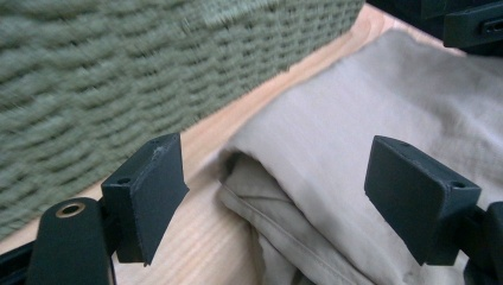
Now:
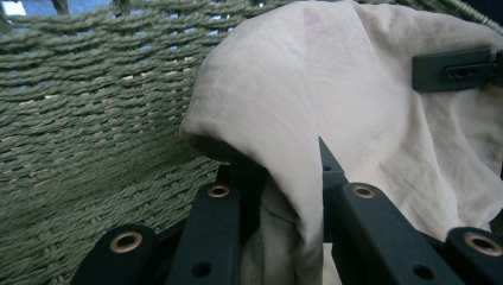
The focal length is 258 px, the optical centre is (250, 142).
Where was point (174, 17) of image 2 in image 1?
out of view
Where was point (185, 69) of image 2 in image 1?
out of view
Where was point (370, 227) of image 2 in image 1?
on the gripper
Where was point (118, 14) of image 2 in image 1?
out of view
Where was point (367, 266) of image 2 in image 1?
on the gripper
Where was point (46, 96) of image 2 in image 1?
out of view
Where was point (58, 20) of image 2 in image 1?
out of view
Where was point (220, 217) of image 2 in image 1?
on the gripper
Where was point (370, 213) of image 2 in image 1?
on the gripper
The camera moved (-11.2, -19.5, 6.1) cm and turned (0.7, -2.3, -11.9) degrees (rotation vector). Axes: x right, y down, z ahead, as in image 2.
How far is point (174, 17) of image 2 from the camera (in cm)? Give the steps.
Same point in image 1: out of view, so can't triangulate
Depth by eye ≈ 13.9 cm
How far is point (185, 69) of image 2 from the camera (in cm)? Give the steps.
Same point in image 1: out of view, so can't triangulate
Depth by eye ≈ 17.0 cm
